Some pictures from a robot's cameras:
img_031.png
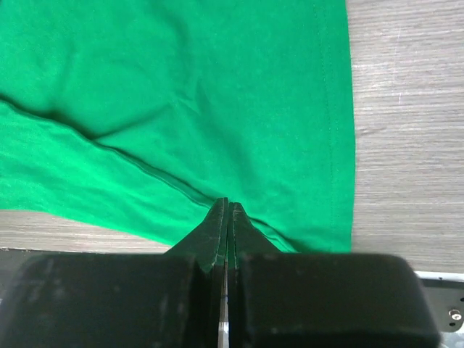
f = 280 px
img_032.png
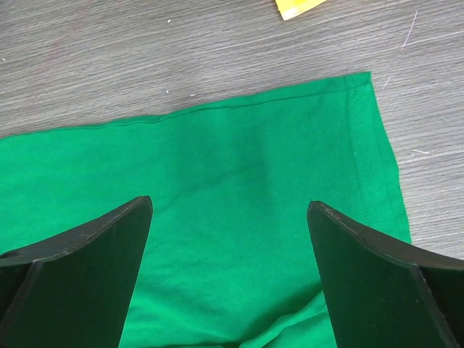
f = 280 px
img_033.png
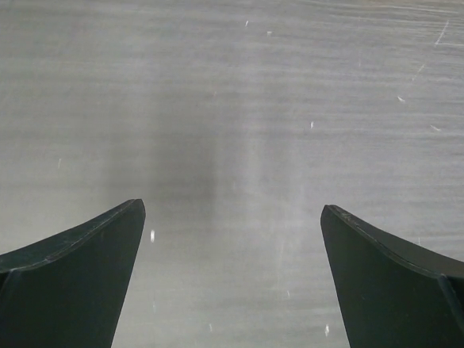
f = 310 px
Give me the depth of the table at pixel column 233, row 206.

Relative to the camera, the table at pixel column 233, row 206 sits at a depth of 27.6cm.

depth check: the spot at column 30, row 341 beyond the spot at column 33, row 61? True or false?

false

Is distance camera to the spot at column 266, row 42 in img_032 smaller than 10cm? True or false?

false

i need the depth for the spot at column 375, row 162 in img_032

Looking through the camera, the spot at column 375, row 162 in img_032 is about 22.7cm away.

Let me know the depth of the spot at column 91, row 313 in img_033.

From the lens, the spot at column 91, row 313 in img_033 is about 9.8cm away.

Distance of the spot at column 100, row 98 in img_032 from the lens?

The estimated depth of the spot at column 100, row 98 in img_032 from the camera is 24.5cm.

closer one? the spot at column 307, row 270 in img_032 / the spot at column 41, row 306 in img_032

Between the spot at column 307, row 270 in img_032 and the spot at column 41, row 306 in img_032, the one closer to the camera is the spot at column 41, row 306 in img_032.

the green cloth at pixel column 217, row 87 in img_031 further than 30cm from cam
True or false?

false

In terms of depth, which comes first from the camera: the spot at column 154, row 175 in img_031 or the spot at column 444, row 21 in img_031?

For the spot at column 154, row 175 in img_031 versus the spot at column 444, row 21 in img_031, closer to the camera is the spot at column 444, row 21 in img_031.

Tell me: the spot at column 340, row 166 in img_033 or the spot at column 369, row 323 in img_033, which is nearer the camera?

Of the spot at column 340, row 166 in img_033 and the spot at column 369, row 323 in img_033, the lower depth value goes to the spot at column 369, row 323 in img_033.

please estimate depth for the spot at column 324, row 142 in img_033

The range from the camera to the spot at column 324, row 142 in img_033 is 28.7cm.

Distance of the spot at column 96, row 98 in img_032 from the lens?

The range from the camera to the spot at column 96, row 98 in img_032 is 24.5cm.

